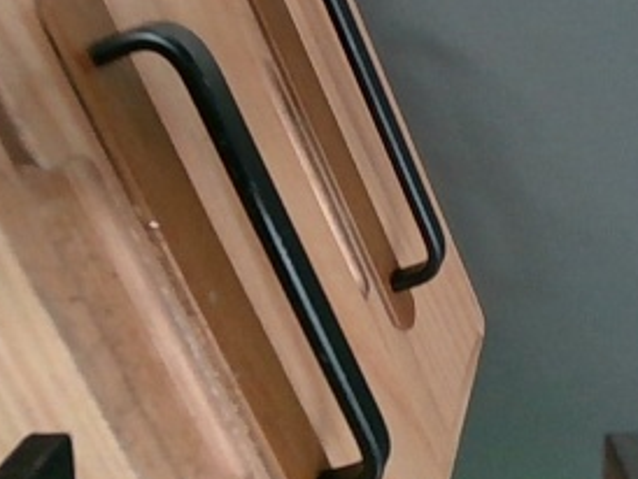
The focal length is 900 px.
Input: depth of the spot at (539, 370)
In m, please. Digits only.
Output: 0.589
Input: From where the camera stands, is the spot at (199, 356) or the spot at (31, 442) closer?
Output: spot at (31, 442)
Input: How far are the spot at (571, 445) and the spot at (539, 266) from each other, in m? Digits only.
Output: 0.135
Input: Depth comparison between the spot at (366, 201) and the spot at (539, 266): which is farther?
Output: spot at (539, 266)
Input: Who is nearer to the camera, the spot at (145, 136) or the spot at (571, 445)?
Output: spot at (145, 136)
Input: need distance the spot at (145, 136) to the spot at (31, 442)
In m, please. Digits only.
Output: 0.145
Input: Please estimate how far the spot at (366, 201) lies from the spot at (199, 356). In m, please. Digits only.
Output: 0.175
